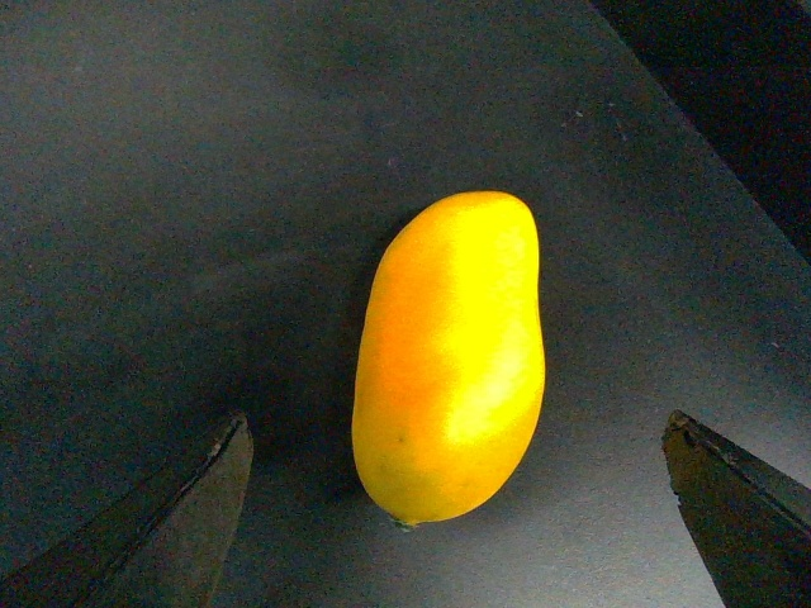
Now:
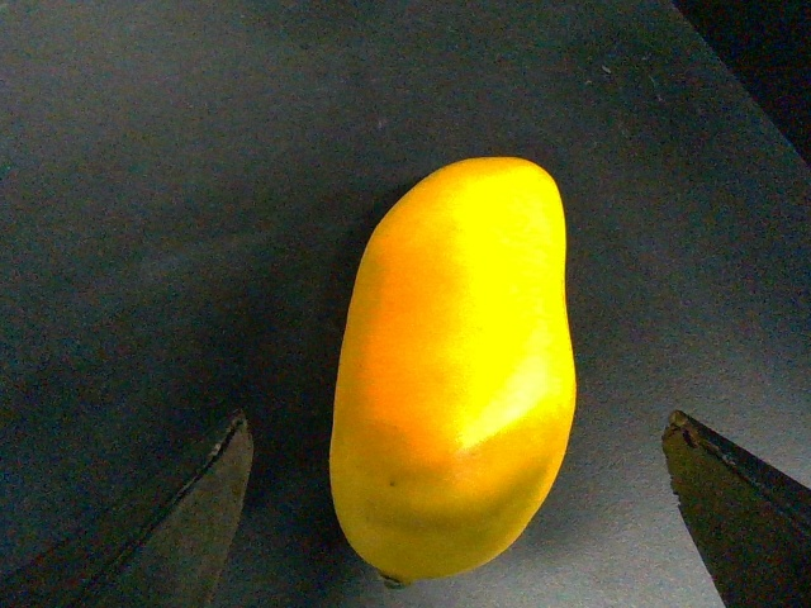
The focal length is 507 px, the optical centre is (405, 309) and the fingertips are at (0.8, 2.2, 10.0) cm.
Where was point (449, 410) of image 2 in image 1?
[444, 392]
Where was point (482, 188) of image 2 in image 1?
[469, 217]
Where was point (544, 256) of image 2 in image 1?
[520, 272]
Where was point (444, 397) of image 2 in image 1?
[440, 382]
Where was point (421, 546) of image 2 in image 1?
[423, 492]
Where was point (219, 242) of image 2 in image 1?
[257, 261]
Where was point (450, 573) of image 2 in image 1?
[446, 516]
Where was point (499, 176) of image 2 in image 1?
[484, 208]
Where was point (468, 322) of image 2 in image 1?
[459, 324]
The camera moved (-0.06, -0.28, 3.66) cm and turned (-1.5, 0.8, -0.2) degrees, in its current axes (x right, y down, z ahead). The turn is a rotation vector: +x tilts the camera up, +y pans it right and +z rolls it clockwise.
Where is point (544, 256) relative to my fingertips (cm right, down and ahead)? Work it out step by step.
Same point in image 1: (520, 272)
Lens distortion: small
With the camera's turn undone = (520, 272) rotated by (1.5, -0.8, 0.2) degrees = (513, 259)
Parallax in x = 513 - 544 = -31 px
Pixels from centre = 513 - 405 = 108 px
Depth = (focal length · move right - pixels from centre · move ahead) / parallax = (507 · (-0.06) - 108 · 3.66) / (-31) = (-30.42 - 395.28) / (-31) = -425.7 / (-31) = 13.7 cm
Right of the camera = (x - centre x) · depth / focal length = (544 - 405) · 13.7 / 507 = 3.8 cm
Down from the camera = (y - centre y) · depth / focal length = (256 - 309) · 13.7 / 507 = -1.4 cm
From the fingertips = (right, down, depth) - fingertips = (3.8, -1.4, 13.7) - (0.8, 2.2, 10.0) = (3.0, -3.6, 3.7) cm
Between the fingers? no
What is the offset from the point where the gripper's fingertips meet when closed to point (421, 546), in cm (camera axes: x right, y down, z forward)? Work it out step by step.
Same point in image 1: (423, 492)
Lens distortion: small
With the camera's turn undone = (423, 492) rotated by (1.5, -0.8, 0.2) degrees = (415, 477)
Parallax in y = 477 - 546 = -69 px
Pixels from centre = 477 - 309 = 168 px
Depth = (focal length · move down - pixels from centre · move ahead) / parallax = (507 · (-0.28) - 168 · 3.66) / (-69) = (-141.96 - 614.88) / (-69) = -756.84 / (-69) = 11.0 cm
Right of the camera = (x - centre x) · depth / focal length = (421 - 405) · 11.0 / 507 = 0.3 cm
Down from the camera = (y - centre y) · depth / focal length = (546 - 309) · 11.0 / 507 = 5.1 cm
From the fingertips = (right, down, depth) - fingertips = (0.3, 5.1, 11.0) - (0.8, 2.2, 10.0) = (-0.5, 2.9, 1.0) cm
Between the fingers? no
